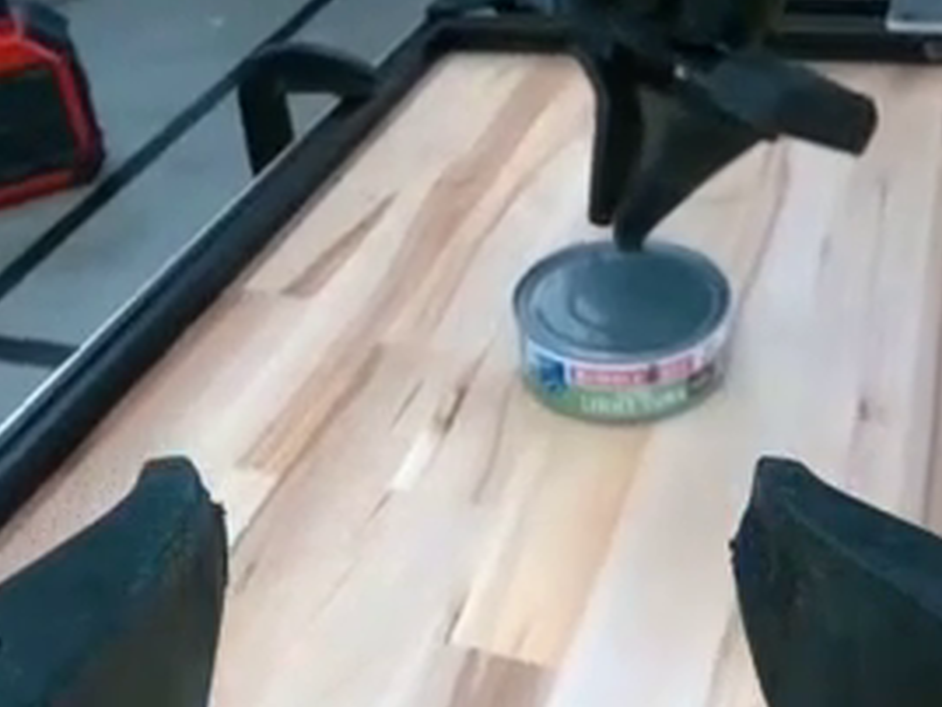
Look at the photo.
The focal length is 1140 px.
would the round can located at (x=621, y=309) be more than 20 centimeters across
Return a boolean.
false
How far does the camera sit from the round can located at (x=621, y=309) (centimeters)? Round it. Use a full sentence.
The camera is separated from the round can located at (x=621, y=309) by 46 centimeters.
